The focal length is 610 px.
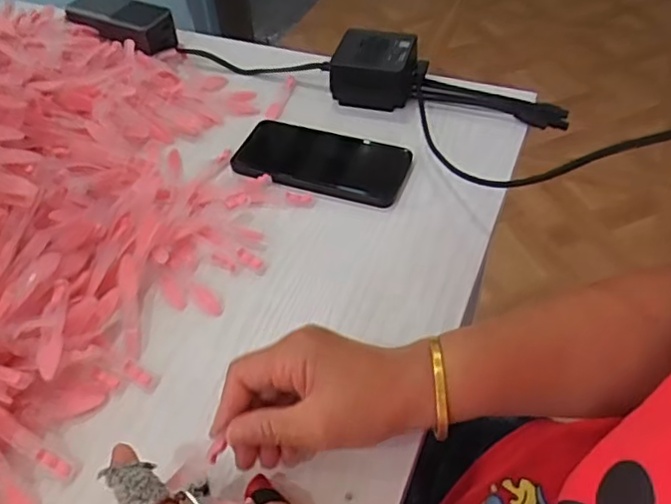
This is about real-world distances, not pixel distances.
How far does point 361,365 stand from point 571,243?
1.461 metres

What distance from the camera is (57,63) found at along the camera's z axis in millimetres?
616

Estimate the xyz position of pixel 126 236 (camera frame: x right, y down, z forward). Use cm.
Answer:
(-16.9, -1.3, 48.3)

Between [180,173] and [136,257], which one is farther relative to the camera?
[180,173]

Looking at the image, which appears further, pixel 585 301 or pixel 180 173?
pixel 180 173

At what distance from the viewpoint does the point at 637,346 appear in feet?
1.196

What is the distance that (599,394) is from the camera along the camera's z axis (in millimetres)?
365

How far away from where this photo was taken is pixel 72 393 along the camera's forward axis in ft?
1.344

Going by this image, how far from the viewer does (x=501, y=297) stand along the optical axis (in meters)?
1.473

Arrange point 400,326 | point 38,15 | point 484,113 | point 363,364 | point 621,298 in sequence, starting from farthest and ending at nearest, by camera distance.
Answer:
point 38,15 → point 484,113 → point 400,326 → point 621,298 → point 363,364

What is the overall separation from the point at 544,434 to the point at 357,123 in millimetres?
341

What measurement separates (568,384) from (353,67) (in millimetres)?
375

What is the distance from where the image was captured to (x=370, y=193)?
0.530 metres

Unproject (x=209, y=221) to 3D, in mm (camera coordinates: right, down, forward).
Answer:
(-107, -26, 510)

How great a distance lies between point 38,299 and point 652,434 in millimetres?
383

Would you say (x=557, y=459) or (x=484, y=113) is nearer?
(x=557, y=459)

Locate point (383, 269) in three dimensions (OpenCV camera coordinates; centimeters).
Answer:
(3.8, 1.4, 48.7)

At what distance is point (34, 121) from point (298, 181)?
0.253m

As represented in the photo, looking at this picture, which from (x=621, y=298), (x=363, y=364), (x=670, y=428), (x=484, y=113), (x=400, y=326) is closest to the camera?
(x=670, y=428)

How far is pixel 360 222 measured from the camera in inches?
20.53

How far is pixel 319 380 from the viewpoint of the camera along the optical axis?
327mm

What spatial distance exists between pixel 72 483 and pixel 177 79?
426 mm

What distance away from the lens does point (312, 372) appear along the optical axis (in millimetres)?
327
